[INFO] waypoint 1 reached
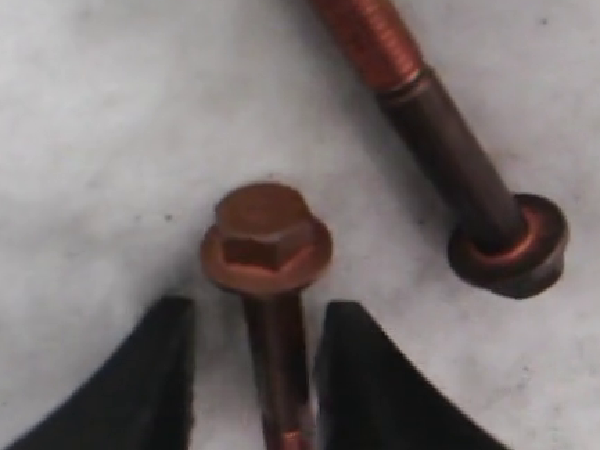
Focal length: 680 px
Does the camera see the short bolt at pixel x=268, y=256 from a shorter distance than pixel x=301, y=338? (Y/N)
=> Y.
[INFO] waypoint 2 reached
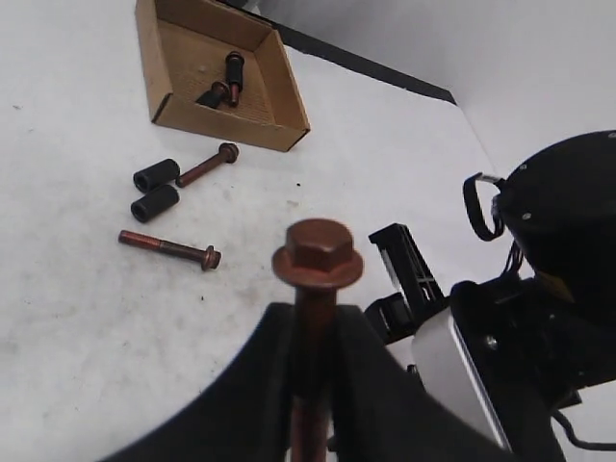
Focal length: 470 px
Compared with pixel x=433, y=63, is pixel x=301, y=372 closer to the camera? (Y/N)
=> Y.
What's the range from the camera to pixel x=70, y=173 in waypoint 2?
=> 34.8 cm.
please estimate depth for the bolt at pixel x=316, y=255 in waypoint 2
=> 9.8 cm.
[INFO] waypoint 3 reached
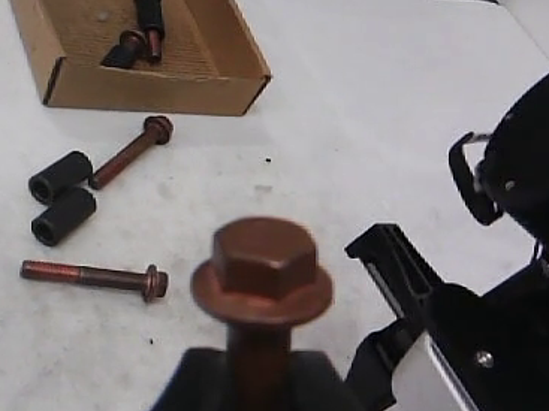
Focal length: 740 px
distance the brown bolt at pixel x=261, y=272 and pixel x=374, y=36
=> 65.1 cm.
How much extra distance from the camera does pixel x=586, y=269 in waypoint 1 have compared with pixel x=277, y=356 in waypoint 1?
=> 2.5 cm.
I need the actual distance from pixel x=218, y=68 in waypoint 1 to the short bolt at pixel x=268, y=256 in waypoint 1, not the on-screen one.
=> 2.7 cm.
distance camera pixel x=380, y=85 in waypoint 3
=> 65.8 cm.
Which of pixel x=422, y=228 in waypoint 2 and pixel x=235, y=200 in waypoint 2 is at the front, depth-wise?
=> Pixel x=235, y=200 in waypoint 2.
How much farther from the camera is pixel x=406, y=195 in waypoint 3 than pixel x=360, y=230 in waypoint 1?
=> 45.2 cm.
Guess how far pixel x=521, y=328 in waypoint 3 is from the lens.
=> 21.1 cm.
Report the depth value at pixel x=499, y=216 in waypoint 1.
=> 10.8 cm.
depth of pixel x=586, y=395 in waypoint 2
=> 61.2 cm.
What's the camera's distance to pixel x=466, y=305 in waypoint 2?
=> 16.9 cm.
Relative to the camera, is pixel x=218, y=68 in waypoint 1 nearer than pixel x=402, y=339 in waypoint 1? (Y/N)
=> Y.
